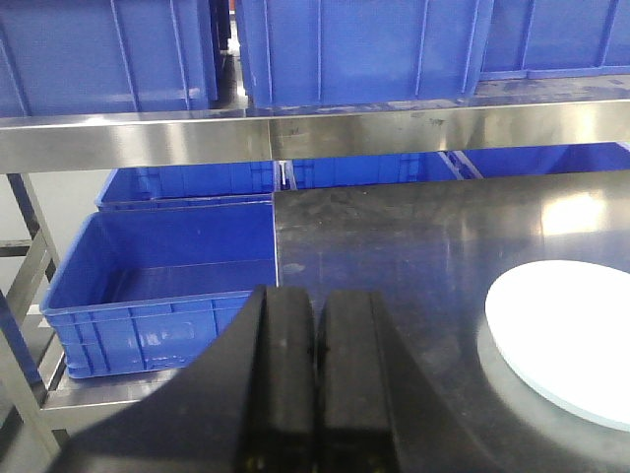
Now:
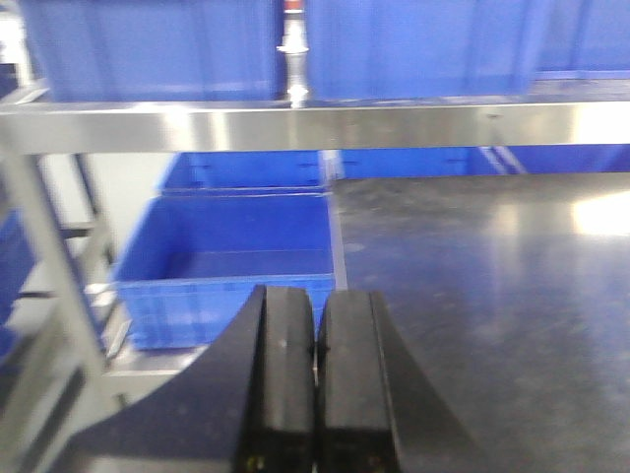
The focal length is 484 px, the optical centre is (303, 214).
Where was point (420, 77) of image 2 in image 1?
[364, 81]
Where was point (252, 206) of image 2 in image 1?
[200, 217]
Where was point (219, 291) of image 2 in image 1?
[163, 312]
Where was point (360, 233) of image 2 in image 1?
[306, 250]
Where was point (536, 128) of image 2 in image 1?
[484, 132]
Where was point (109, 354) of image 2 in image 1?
[48, 386]
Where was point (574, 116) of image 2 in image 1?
[521, 118]
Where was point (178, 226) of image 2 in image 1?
[121, 241]
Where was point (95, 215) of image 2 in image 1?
[33, 231]
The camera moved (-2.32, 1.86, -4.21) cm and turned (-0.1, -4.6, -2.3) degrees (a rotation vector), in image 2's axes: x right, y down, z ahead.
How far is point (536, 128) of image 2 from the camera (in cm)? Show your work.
In image 1: (484, 132)
Lens distortion: small
With the camera's turn undone = (484, 132) rotated by (0.1, 4.6, 2.3) degrees = (533, 137)
Shift in y = 137 - 128 = 9 px, too small to triangulate
Depth ≈ 65.2 cm
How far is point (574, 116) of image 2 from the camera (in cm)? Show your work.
In image 1: (521, 118)
Lens distortion: small
With the camera's turn undone = (521, 118) rotated by (0.1, 4.6, 2.3) degrees = (574, 123)
Shift in y = 123 - 116 = 7 px, too small to triangulate
Depth ≈ 64.3 cm
